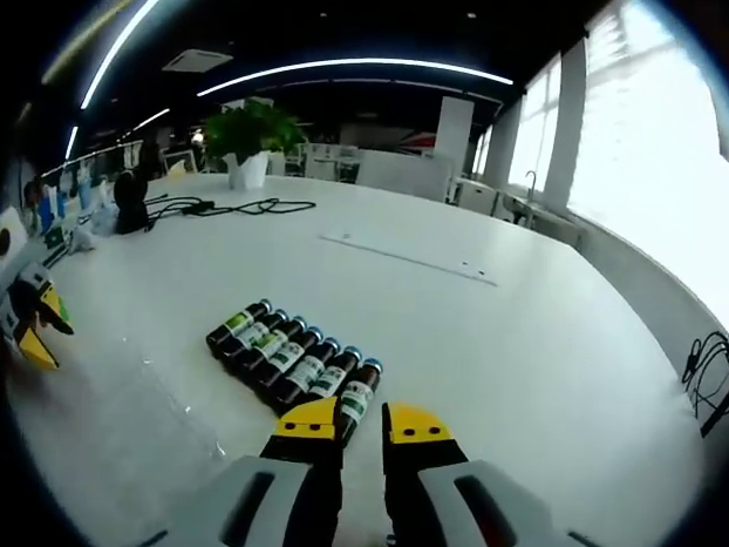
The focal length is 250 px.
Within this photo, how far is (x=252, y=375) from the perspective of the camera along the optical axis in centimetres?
14.5

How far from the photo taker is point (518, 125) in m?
2.945

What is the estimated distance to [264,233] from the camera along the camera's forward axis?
401 millimetres

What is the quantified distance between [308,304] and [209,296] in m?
0.114

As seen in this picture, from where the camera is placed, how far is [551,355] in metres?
0.202

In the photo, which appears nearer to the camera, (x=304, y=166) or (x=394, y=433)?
(x=394, y=433)

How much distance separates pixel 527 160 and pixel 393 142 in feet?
10.826

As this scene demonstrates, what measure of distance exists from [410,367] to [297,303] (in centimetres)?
12.8

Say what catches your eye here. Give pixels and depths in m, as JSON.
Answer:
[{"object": "flat strip", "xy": [407, 257], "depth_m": 0.372}, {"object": "white table", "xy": [547, 345], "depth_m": 0.216}, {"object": "potted plant", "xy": [252, 136], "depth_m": 0.618}]

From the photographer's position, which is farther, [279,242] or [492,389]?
[279,242]

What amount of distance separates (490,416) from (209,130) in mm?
907

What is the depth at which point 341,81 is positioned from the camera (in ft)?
13.411

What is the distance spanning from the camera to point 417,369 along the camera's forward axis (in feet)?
0.604

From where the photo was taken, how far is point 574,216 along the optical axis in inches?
51.48

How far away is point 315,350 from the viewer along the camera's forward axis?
0.555ft

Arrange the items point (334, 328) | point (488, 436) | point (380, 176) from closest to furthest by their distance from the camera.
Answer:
1. point (488, 436)
2. point (334, 328)
3. point (380, 176)

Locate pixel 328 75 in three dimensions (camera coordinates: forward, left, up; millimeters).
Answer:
(3868, 756, 4063)

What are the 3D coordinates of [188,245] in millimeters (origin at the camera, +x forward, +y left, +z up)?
(332, 289, 48)
